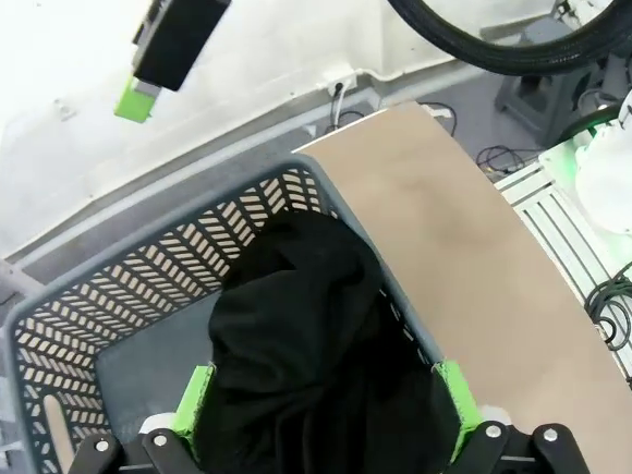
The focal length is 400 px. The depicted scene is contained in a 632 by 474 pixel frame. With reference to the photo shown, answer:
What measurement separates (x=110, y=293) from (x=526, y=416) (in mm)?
376

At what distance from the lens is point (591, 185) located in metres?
0.47

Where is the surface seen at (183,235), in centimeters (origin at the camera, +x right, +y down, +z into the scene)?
(-10.2, -0.1, 29.3)

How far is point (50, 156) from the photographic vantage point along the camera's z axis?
4.233 ft

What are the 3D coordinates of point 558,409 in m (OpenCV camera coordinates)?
(0.216, 0.151, 0.282)

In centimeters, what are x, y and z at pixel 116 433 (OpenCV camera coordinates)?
(-19.9, 19.4, 32.5)

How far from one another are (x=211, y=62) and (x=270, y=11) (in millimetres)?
284

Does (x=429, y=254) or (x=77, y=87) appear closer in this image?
(x=429, y=254)

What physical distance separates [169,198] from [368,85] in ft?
3.31

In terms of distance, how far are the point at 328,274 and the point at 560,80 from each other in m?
1.42

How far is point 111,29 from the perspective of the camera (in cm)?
103.3

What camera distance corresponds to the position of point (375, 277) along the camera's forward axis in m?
0.22

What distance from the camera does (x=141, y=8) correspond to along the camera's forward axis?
1.02 meters

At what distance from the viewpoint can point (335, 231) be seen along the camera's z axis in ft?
0.78

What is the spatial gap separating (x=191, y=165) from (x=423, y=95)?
1064mm

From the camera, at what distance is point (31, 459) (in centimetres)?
20.9

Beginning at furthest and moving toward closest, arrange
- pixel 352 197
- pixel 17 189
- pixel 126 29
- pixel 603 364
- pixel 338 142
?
pixel 17 189, pixel 126 29, pixel 338 142, pixel 352 197, pixel 603 364

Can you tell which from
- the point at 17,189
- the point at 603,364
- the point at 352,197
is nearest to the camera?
the point at 603,364

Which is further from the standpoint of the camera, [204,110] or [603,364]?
[204,110]

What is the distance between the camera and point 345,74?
5.163 ft

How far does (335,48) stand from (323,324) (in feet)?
5.01

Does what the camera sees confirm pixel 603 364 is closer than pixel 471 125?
Yes

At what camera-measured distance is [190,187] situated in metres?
1.61
